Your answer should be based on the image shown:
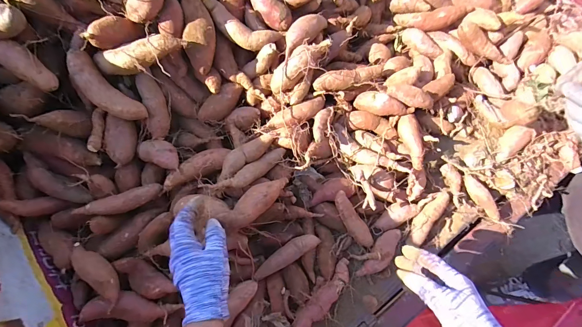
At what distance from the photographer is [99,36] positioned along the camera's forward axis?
0.475 m

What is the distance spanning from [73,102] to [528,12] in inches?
39.81

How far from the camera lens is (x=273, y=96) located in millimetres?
604

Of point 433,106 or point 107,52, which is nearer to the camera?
point 107,52

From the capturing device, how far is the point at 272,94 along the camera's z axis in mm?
607

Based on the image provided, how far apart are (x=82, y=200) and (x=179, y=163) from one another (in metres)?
0.198

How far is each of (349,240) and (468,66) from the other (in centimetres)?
48.4

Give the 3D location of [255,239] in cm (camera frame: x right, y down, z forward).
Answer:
(-6.4, 13.9, 54.7)

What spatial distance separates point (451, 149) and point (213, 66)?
52.3cm

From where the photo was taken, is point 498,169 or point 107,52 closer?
point 107,52

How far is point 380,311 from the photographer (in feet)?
1.780

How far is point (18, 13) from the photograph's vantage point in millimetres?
449

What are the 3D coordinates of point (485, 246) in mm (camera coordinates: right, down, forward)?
(857, 367, 1328)

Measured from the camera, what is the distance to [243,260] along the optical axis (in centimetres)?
53.0

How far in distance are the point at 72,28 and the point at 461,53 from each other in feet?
2.531

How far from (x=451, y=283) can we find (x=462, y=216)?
0.772ft

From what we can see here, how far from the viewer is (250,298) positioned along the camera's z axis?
507 mm

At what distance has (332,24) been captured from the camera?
0.655 m

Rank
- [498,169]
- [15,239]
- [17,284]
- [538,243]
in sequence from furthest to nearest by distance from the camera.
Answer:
1. [538,243]
2. [498,169]
3. [15,239]
4. [17,284]

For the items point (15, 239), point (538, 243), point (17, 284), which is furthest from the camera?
point (538, 243)

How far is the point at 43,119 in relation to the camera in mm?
494

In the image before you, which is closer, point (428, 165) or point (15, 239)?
point (15, 239)

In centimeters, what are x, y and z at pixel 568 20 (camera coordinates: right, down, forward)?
(65.4, -33.8, 71.1)
